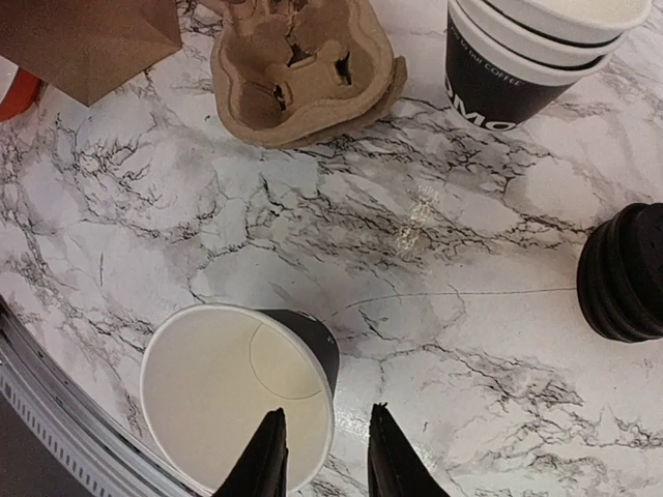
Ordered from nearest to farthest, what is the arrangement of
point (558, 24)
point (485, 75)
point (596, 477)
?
1. point (558, 24)
2. point (485, 75)
3. point (596, 477)

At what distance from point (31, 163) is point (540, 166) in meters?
0.493

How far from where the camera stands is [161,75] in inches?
10.80

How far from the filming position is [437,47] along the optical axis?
0.231 metres

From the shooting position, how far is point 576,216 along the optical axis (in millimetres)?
206

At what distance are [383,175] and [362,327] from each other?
0.102 m

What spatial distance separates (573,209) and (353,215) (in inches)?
6.20

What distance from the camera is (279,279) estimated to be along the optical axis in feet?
0.791

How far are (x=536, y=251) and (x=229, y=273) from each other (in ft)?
0.700

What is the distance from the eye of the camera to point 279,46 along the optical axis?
21.4 centimetres

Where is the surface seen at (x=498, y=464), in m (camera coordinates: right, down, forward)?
(0.127, 0.158, 0.203)

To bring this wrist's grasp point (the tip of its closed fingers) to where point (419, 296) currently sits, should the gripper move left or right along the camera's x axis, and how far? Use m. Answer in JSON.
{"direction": "right", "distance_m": 0.061}

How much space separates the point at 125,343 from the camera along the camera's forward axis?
26.2 centimetres

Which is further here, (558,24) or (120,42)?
(120,42)

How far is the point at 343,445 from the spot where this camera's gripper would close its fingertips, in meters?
0.159

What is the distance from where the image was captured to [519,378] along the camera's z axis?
0.678 feet

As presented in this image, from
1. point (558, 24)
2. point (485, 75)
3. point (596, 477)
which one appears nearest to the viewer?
point (558, 24)

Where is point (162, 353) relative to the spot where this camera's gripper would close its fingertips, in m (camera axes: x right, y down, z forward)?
(-0.062, -0.011, 0.029)

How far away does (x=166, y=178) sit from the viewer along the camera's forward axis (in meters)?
0.264

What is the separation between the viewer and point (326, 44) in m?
0.221

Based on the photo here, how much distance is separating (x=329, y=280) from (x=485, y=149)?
13.9 centimetres

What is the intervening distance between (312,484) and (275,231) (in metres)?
0.191

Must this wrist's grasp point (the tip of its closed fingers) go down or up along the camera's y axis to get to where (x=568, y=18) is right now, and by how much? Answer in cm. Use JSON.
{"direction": "up", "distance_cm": 12.7}

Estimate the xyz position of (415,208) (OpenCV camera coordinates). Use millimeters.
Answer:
(61, -24, 228)

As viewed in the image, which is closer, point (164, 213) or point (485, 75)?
point (485, 75)

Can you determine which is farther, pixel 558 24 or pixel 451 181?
pixel 451 181

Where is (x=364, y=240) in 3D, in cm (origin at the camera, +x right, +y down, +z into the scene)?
(2.7, -0.3, 23.3)
